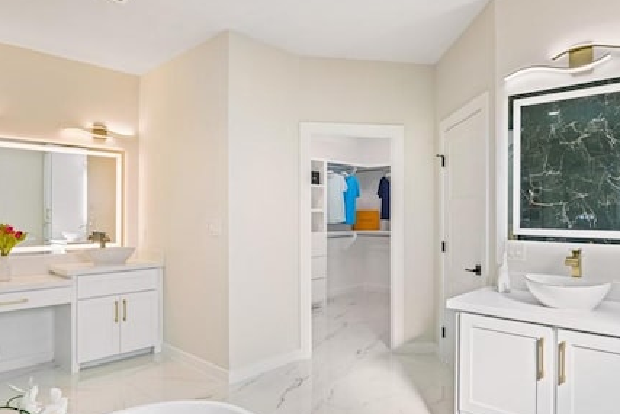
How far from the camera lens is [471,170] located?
117 inches

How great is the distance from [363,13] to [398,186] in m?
1.51

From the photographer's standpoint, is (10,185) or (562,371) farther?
(10,185)

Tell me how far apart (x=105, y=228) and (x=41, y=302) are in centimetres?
95

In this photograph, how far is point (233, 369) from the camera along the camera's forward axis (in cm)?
330

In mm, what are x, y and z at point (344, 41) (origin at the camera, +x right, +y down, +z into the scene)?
(307, -1372, 3412)

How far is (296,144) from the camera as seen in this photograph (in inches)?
148

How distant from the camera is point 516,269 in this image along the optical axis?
2.37 metres

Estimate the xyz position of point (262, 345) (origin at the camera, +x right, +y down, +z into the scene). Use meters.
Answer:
(-0.37, 1.14, 3.49)

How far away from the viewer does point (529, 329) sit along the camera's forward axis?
1840 mm

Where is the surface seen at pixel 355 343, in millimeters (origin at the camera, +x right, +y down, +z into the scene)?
(475, 1377, 4137)

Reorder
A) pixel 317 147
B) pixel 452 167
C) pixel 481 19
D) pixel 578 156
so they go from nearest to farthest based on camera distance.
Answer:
pixel 578 156
pixel 481 19
pixel 452 167
pixel 317 147

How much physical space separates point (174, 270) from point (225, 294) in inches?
32.3

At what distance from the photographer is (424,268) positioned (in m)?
3.73

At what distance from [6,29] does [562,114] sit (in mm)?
4012

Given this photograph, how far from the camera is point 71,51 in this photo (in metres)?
3.89

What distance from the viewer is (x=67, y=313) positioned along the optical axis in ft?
12.1

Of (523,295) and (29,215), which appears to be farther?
(29,215)

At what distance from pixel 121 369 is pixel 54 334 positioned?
710 millimetres

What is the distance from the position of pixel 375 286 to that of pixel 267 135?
163 inches

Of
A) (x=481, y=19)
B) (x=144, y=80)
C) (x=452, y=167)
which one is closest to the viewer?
(x=481, y=19)

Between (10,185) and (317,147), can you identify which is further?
(317,147)

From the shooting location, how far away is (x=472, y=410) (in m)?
2.05
